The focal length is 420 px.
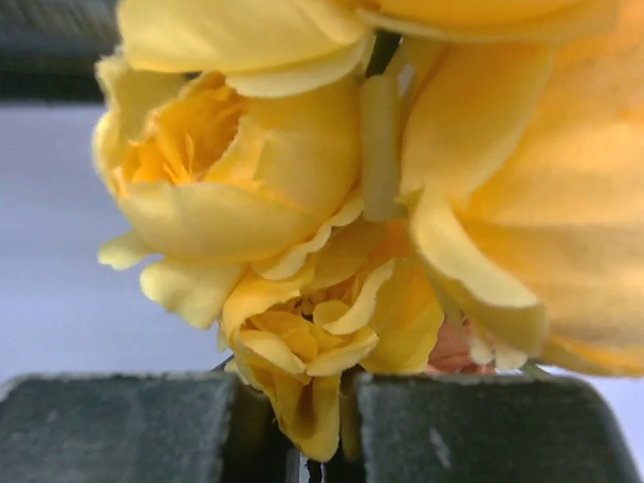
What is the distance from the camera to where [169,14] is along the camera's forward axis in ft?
0.209

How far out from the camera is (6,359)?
374 millimetres

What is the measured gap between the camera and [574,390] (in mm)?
33

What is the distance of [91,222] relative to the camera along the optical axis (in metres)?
0.352

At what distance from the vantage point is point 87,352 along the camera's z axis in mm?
406

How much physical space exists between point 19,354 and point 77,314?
0.213 ft

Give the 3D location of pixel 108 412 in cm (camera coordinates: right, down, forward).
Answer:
(-1.7, 1.3, 3.2)

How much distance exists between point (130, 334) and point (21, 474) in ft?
1.419

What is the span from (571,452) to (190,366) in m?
0.491

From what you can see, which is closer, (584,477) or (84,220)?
(584,477)

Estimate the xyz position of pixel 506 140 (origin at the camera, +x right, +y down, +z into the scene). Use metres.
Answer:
(0.028, -0.016, 0.064)

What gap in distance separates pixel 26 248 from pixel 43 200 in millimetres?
44

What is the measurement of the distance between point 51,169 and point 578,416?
1.316ft

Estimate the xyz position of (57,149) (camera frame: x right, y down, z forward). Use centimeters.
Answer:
(-22.3, -7.7, 34.2)

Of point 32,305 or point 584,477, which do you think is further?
point 32,305

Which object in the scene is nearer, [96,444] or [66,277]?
[96,444]

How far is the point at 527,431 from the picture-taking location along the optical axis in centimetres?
3.1

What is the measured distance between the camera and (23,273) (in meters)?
0.345

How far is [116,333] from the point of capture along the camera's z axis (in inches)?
16.14

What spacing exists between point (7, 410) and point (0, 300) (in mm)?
405

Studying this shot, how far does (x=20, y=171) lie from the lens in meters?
0.338
